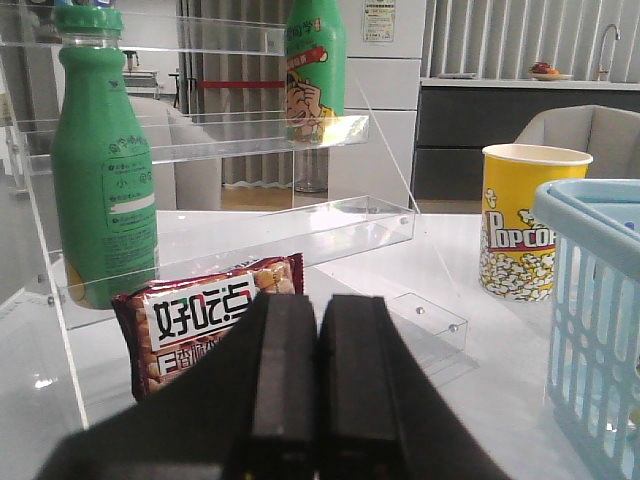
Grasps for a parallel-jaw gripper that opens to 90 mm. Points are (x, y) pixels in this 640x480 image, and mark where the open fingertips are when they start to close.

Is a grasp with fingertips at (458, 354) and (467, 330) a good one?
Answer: Yes

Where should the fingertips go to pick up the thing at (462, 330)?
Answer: [[421, 332], [489, 347]]

